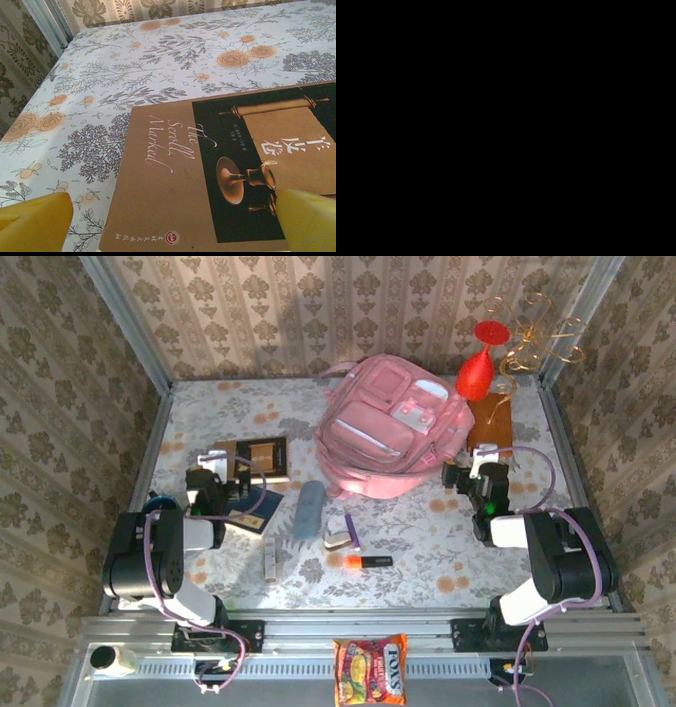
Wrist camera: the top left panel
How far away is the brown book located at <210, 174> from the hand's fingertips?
About 62 millimetres
